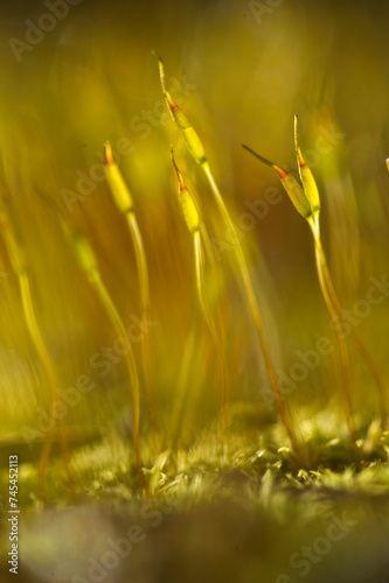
Find the depth of the red-tipped capsule seen at (183, 123). In cm, please. Roughly is fine. Reply in plain English.

The distance between the lens and the red-tipped capsule seen at (183, 123) is 3 cm.

distance from camera to pixel (210, 69) in cm? Roughly is fine. Reply in plain English.

The camera is separated from pixel (210, 69) by 3 cm.

Give the 3D distance separating the pointed capsule tip seen at (268, 162) and pixel (4, 74). In cm, please. Roughly is fine. Reply in plain English.

The segment joining the pointed capsule tip seen at (268, 162) and pixel (4, 74) has a length of 1 cm.

Camera-to-pointed capsule tip seen at (268, 162) range in cm? Roughly is fine. Reply in plain English.

In camera coordinates, the pointed capsule tip seen at (268, 162) has a depth of 3 cm.

I want to know how far the curved stalk seen at (141, 262) is from the camera. In cm, please. Roughly is fine. Reply in plain English.

Looking through the camera, the curved stalk seen at (141, 262) is about 3 cm away.

how far away is pixel (4, 74) from the camera in this shot
In cm, please. Roughly is fine. Reply in plain English.

Relative to the camera, pixel (4, 74) sits at a depth of 3 cm.

Need depth of pixel (312, 466) from the camera. In cm, please. Roughly is fine. Reply in plain English.

The range from the camera to pixel (312, 466) is 3 cm.

How far do you reckon the curved stalk seen at (141, 262) is from pixel (312, 466) in cm? Roughly is fine. Reply in plain English.

The actual distance between the curved stalk seen at (141, 262) and pixel (312, 466) is close to 1 cm.

